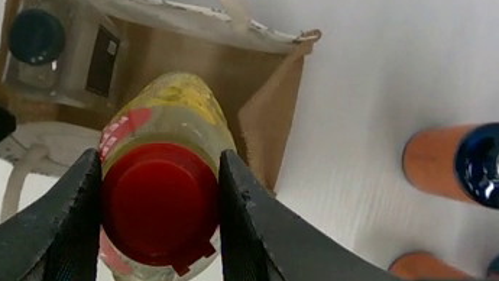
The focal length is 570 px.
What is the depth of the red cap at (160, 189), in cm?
13.2
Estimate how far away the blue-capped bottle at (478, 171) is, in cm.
36.6
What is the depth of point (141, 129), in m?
0.156
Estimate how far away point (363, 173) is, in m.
0.494
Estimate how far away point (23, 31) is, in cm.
35.5
